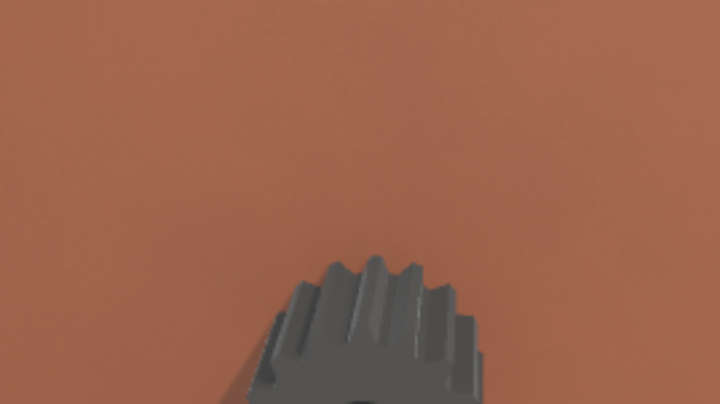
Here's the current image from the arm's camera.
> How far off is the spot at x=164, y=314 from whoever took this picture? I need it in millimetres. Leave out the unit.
185
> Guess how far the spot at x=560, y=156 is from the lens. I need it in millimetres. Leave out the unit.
173
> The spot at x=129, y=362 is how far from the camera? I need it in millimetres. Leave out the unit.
188
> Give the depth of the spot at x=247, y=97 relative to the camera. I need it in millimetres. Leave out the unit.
174
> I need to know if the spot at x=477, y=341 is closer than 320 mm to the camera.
Yes.
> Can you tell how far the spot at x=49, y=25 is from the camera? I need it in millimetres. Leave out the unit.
173
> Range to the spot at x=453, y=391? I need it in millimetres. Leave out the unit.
160
